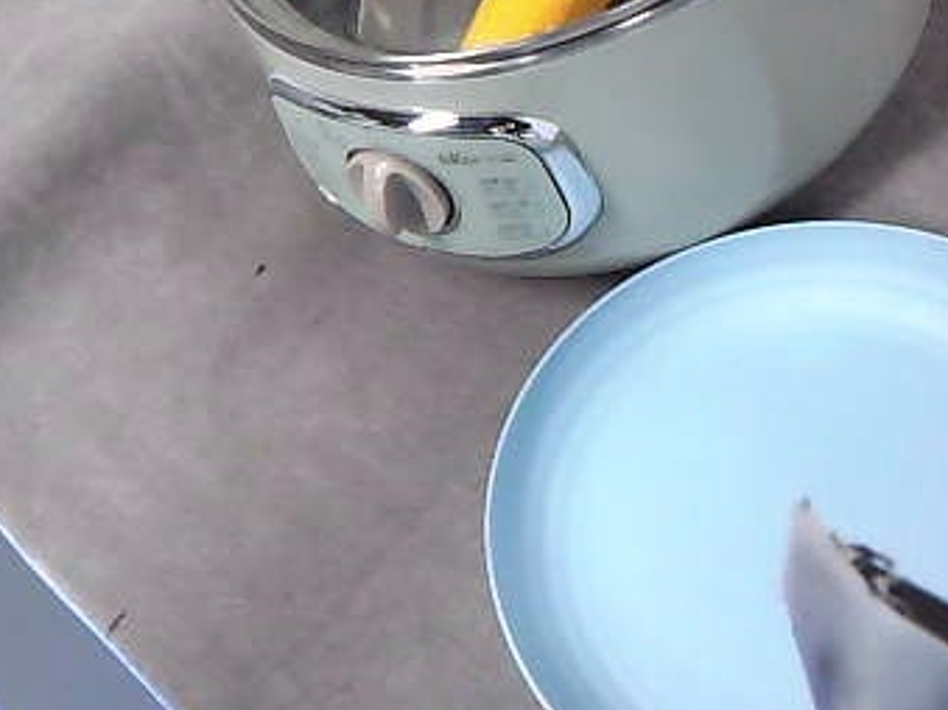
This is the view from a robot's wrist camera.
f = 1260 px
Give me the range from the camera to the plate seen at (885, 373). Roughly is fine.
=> Approx. 41 centimeters
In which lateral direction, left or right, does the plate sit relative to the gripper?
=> Right
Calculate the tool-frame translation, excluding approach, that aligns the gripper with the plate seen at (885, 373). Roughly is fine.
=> 17 centimeters to the right, then 9 centimeters down
